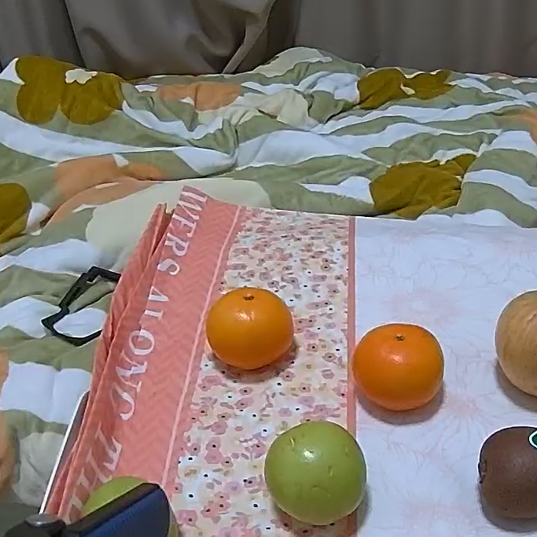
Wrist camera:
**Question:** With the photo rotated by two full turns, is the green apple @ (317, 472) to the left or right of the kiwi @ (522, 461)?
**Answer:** left

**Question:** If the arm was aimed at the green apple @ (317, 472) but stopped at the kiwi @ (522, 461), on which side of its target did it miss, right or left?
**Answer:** right

